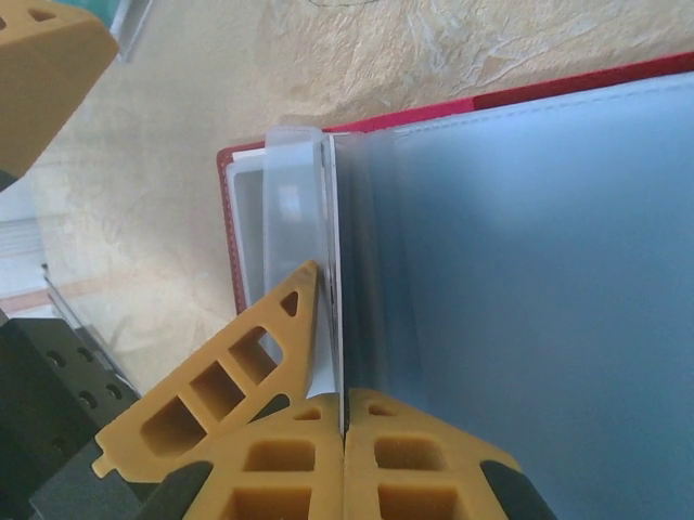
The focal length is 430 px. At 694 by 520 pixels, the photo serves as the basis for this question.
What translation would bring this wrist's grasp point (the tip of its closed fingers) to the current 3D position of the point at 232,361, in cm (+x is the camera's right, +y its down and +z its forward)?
(-2.6, -1.1, 0.2)

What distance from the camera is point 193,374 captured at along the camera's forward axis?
0.093 m

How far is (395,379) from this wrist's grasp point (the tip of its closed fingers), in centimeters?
1.9

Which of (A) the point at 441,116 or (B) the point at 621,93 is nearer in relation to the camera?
(B) the point at 621,93

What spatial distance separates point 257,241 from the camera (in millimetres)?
141

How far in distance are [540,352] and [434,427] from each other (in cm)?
2.4

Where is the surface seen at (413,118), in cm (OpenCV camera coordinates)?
(1.5, -3.0, 9.4)

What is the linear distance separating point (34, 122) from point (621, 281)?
165mm

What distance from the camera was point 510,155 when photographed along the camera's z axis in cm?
7.3

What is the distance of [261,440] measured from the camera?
7.1 cm

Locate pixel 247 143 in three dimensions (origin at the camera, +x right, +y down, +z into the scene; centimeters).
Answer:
(-3.3, -3.9, 14.6)

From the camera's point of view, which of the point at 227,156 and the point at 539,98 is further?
the point at 227,156

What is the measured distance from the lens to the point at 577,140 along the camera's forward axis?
0.065 meters

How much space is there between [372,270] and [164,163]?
144 millimetres

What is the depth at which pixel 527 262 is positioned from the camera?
0.075m

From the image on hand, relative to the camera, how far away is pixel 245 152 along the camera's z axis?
0.140 metres

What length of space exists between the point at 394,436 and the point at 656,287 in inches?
1.82

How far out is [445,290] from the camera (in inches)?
3.54

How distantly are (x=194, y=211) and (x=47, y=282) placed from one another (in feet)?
1.921

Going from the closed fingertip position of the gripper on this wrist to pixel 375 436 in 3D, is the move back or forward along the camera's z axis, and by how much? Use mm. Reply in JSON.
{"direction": "back", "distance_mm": 23}

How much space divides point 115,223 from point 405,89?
0.260 metres

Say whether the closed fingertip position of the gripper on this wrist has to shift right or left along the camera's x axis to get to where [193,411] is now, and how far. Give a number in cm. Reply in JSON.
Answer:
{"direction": "left", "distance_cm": 3.3}

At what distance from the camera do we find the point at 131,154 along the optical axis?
23.6 cm

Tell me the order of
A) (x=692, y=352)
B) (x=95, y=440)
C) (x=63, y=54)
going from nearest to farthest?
1. (x=692, y=352)
2. (x=95, y=440)
3. (x=63, y=54)

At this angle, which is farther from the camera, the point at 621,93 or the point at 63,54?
the point at 63,54

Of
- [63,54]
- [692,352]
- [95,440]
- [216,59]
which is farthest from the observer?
[216,59]

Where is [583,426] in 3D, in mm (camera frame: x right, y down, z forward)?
(42, 30, 74)
